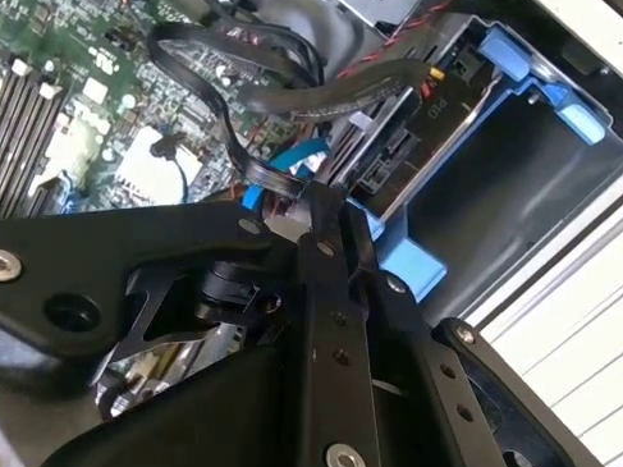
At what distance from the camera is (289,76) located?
0.996 feet

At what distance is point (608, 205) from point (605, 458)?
13.54 inches

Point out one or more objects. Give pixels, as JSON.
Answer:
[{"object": "dark cable plug", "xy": [276, 178]}]

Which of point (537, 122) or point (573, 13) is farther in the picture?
point (537, 122)

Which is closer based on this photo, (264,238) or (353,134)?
(264,238)

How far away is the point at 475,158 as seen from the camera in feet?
0.931

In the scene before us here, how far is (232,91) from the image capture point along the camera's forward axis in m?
0.311

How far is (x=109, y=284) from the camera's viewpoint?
0.254ft

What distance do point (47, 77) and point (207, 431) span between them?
31.8cm

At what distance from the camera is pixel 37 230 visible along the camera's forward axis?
8.0 cm

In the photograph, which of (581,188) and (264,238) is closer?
(264,238)

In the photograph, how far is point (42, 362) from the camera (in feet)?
0.213

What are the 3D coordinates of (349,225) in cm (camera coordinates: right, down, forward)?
(1.1, -0.2, 14.4)

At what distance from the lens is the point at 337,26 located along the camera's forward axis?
29.6cm

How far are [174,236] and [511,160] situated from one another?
0.195m

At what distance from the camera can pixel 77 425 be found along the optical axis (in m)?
0.068

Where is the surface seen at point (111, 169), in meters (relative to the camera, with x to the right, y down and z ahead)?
(-0.135, -0.043, 0.344)

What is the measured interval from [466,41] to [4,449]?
0.524 ft
